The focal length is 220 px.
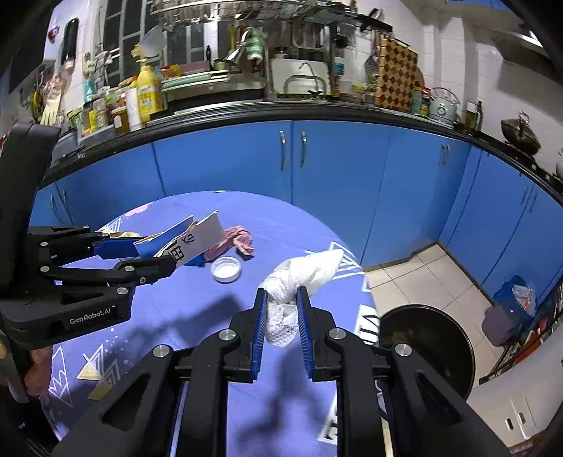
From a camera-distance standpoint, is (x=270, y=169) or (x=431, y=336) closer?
(x=431, y=336)

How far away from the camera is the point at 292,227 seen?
1.232 feet

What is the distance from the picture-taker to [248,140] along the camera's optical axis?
1.705 feet

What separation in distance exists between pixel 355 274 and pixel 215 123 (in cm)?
46.8

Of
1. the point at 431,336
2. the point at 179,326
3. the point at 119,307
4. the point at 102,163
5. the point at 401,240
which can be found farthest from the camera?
the point at 401,240

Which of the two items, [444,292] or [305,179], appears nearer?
[305,179]

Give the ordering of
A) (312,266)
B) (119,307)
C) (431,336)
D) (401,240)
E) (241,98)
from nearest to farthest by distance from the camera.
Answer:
(119,307), (312,266), (431,336), (241,98), (401,240)

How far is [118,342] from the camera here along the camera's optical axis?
0.627 feet

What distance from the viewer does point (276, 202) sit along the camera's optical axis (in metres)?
0.446

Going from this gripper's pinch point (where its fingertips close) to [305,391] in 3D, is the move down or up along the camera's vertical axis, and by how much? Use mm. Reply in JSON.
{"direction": "down", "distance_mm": 111}

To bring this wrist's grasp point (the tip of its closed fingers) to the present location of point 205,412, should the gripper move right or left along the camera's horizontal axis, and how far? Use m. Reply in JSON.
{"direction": "left", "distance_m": 0.021}

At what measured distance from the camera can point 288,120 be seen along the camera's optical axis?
51.7 cm

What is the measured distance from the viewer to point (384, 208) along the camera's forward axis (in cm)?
82.5

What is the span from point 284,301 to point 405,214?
97.3 cm

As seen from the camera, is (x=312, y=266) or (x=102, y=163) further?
(x=102, y=163)

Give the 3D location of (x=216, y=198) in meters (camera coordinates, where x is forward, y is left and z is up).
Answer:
(0.468, 0.147, 0.090)

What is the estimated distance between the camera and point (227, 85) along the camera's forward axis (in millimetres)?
807

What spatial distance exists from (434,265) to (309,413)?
1300 mm

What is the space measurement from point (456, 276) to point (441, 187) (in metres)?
0.578

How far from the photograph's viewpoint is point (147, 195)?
512 millimetres

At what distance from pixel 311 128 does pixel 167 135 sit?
1.272 ft

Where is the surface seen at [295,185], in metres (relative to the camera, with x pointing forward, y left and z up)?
(0.645, -0.044, 0.163)

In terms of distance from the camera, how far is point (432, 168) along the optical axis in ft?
2.481

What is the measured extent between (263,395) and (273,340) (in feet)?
0.334

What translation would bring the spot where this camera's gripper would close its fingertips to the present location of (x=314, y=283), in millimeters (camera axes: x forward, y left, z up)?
(7, -20, 8)

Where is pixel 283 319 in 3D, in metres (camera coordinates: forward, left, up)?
(0.122, -0.001, -0.048)

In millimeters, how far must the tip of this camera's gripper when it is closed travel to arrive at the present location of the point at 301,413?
129
